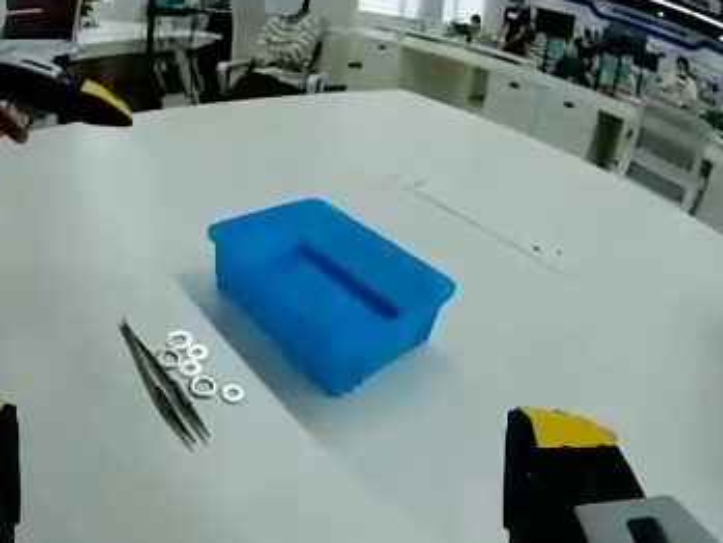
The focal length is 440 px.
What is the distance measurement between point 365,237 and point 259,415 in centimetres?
18.1

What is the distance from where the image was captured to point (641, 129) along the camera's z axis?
1922 mm

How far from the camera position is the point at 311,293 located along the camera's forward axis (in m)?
0.371

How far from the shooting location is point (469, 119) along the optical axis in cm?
107.2

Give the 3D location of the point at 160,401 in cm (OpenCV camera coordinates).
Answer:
(-12.3, 8.6, 24.9)

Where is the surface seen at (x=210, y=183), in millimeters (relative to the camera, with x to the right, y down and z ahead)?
(-188, -110, 517)

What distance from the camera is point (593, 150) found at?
2.314 meters

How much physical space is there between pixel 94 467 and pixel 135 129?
61.8cm

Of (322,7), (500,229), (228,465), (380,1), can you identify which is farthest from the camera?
(380,1)

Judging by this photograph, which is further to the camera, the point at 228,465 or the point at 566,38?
the point at 566,38

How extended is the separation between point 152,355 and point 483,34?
5846 mm

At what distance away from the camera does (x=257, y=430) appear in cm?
25.2

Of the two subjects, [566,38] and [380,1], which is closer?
[566,38]

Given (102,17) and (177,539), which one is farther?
(102,17)

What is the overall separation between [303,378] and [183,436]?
0.304 feet

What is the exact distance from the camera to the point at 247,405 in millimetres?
267

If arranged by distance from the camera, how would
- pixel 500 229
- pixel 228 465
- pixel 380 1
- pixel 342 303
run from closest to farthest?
pixel 228 465
pixel 342 303
pixel 500 229
pixel 380 1

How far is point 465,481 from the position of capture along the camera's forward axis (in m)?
0.248

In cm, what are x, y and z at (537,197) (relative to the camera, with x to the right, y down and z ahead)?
(29.4, -11.1, 67.6)

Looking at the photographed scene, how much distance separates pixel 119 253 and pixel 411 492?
1.050ft

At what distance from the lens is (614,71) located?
3831mm

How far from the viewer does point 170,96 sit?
7.447ft

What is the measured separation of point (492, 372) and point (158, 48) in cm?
231.6
